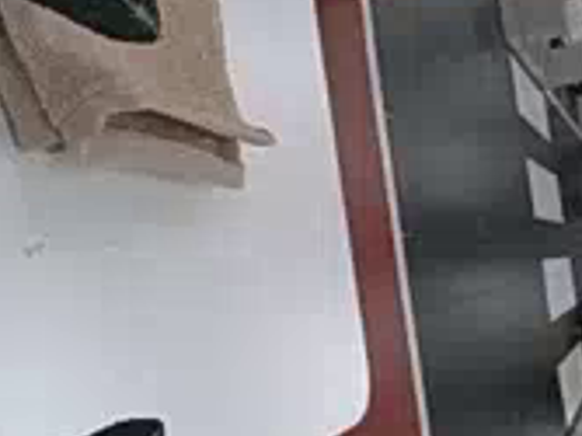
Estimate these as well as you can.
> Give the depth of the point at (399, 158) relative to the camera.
337 centimetres
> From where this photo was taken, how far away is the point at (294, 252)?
54 centimetres
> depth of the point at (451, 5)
482 centimetres
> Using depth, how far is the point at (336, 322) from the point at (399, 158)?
285 centimetres
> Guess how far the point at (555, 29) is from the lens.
659 centimetres
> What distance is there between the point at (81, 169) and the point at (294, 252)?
19 centimetres
